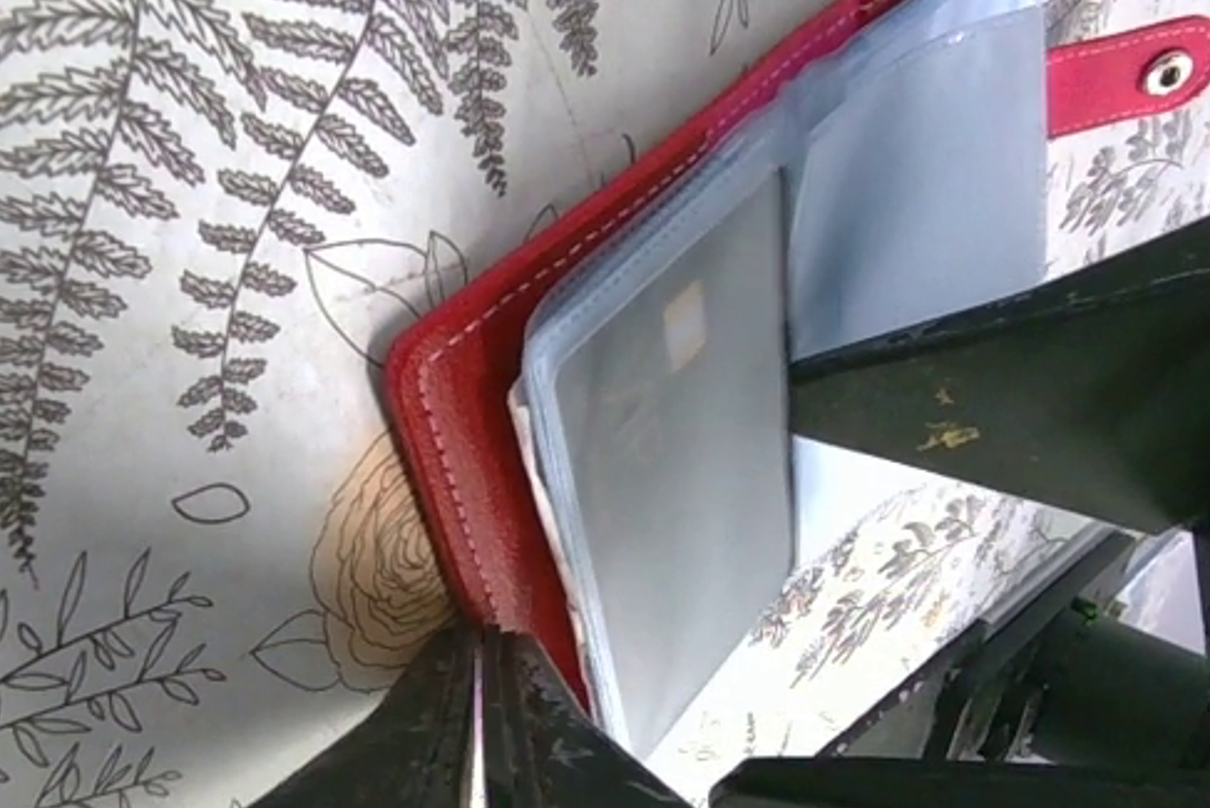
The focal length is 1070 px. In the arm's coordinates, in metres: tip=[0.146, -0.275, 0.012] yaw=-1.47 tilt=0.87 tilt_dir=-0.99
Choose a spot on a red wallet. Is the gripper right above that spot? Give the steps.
Red wallet: pixel (1121, 75)
Going straight down, the gripper lands at: (479, 655)
Gap right in the picture ≈ 0.187 m
Gap up in the picture ≈ 0.060 m
Picture right, in the arm's axes = (cos(yaw), sin(yaw)) = (cos(-1.47), sin(-1.47)) = (0.101, -0.995)
Picture up, in the arm's axes = (-sin(yaw), cos(yaw)) = (0.995, 0.101)
Move = gap right × picture right + gap up × picture up = 0.187 × (0.101, -0.995) + 0.060 × (0.995, 0.101) = (0.079, -0.180) m
Goal = tip + move = (0.146, -0.275) + (0.079, -0.180) = (0.225, -0.455) m
Distance to move = √(0.079² + (-0.180)²) = 0.197 m
Lined up (within 0.02 m)? 0.197 ≥ 0.02, so no
